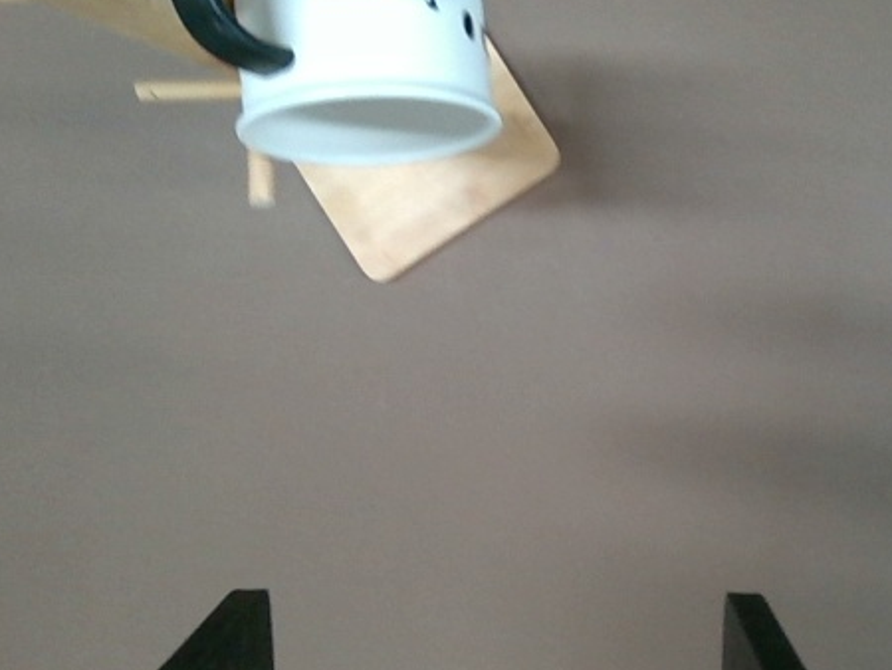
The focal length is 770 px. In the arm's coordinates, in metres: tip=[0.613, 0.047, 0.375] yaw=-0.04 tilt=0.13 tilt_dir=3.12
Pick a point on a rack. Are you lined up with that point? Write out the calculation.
Rack: at (425, 197)
Going straight down, the gripper lands at: (600, 381)
Gap right in the image ≈ -0.119 m
Gap up in the image ≈ 0.130 m
Image right, in the arm's axes = (cos(yaw), sin(yaw)) = (cos(-0.04), sin(-0.04)) = (0.999, -0.040)
Image up, in the arm's axes = (-sin(yaw), cos(yaw)) = (0.040, 0.999)
Move = gap right × image right + gap up × image up = -0.119 × (0.999, -0.040) + 0.130 × (0.040, 0.999) = (-0.114, 0.135) m
New position = tip + move = (0.613, 0.047) + (-0.114, 0.135) = (0.499, 0.182) m
Length of the move = √((-0.114)² + 0.135²) = 0.177 m
Lined up (within 0.02 m)? 0.177 ≥ 0.02, so no
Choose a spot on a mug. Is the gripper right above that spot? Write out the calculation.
Mug: at (367, 20)
Going straight down, the gripper lands at: (600, 381)
Gap right in the image ≈ -0.054 m
Gap up in the image ≈ 0.157 m
Image right, in the arm's axes = (cos(yaw), sin(yaw)) = (cos(-0.04), sin(-0.04)) = (0.999, -0.040)
Image up, in the arm's axes = (-sin(yaw), cos(yaw)) = (0.040, 0.999)
Move = gap right × image right + gap up × image up = -0.054 × (0.999, -0.040) + 0.157 × (0.040, 0.999) = (-0.048, 0.159) m
New position = tip + move = (0.613, 0.047) + (-0.048, 0.159) = (0.565, 0.206) m
Length of the move = √((-0.048)² + 0.159²) = 0.166 m
Lined up (within 0.02 m)? 0.166 ≥ 0.02, so no
